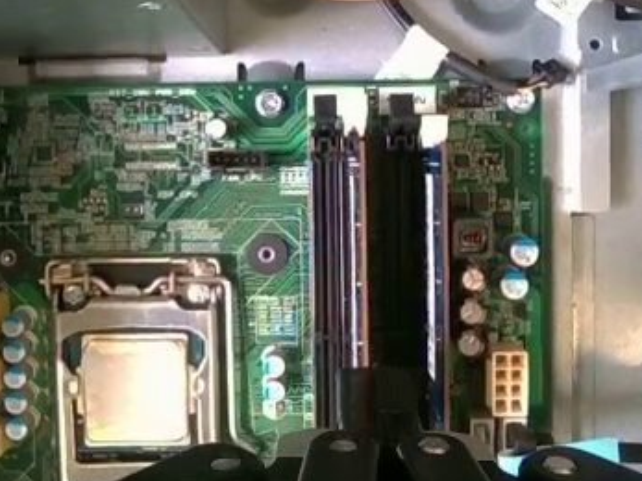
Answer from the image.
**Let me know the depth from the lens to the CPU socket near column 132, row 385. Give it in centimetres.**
Estimated at 21.2 centimetres.

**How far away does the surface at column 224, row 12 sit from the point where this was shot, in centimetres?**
20.8 centimetres.

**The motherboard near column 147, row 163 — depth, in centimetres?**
About 20.9 centimetres from the camera.

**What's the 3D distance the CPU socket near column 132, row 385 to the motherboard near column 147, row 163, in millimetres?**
~63 millimetres

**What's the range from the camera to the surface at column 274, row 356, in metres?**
It's about 0.214 metres away.

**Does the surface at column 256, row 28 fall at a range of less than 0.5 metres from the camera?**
Yes.

